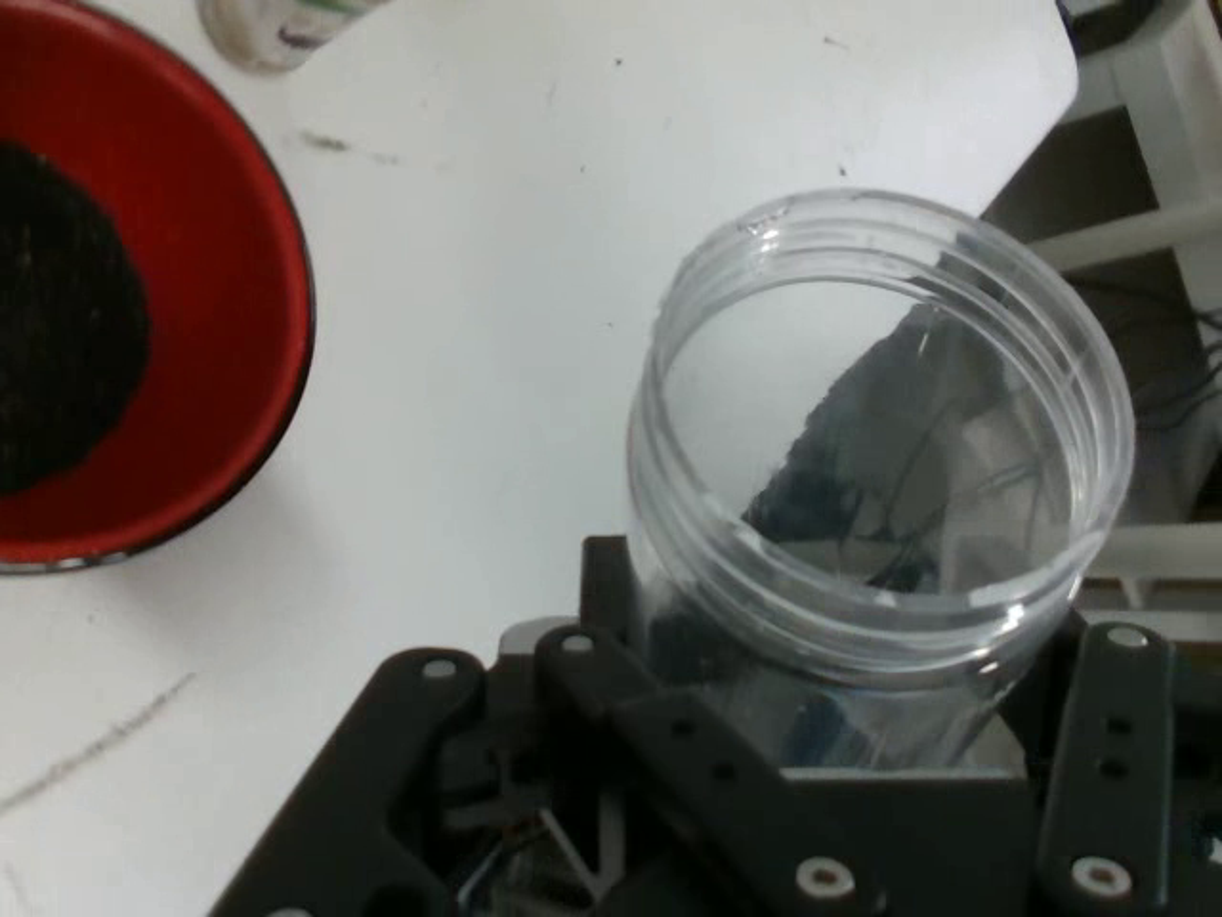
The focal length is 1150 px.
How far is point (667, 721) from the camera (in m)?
0.116
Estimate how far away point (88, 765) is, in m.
0.359
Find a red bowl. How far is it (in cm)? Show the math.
Pixel: (230, 306)
Edge pixels: (156, 44), (156, 543)
Span in the image = 543 - 44 = 499 px
Actual span ≈ 14.1 cm
Distance from the camera = focal length · actual span / span in the image = 1150 · 14.1 / 499 = 32.5 cm
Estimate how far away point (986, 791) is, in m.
0.116
